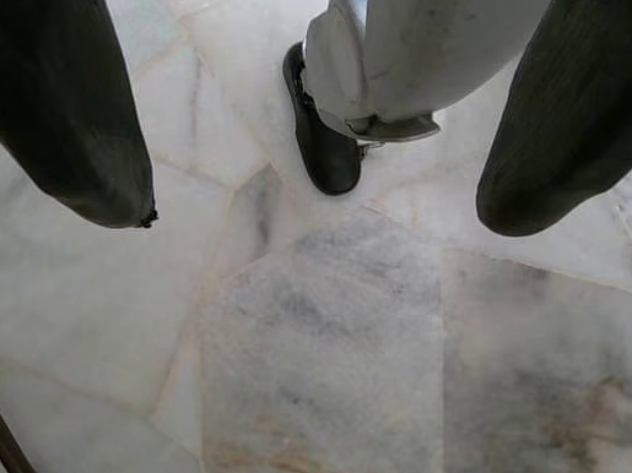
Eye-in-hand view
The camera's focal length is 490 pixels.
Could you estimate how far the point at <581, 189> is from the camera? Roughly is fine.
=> 77 millimetres.
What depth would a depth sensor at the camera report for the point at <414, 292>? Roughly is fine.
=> 642 millimetres.
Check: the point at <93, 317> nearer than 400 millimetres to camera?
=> Nope.
